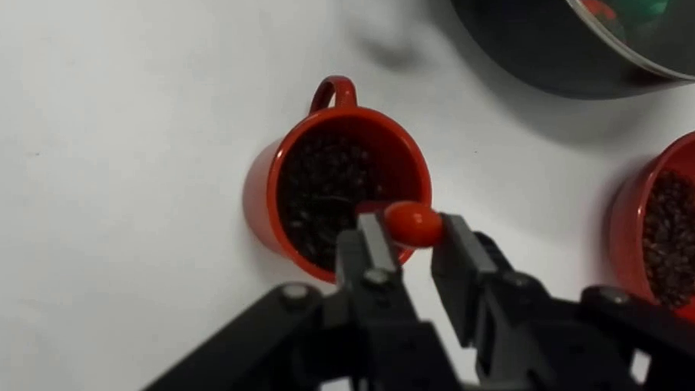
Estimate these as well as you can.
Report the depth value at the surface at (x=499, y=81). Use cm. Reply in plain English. In camera coordinates, the surface at (x=499, y=81) has a depth of 43.0 cm.
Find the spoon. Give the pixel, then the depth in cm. (x=414, y=223), 16.5 cm
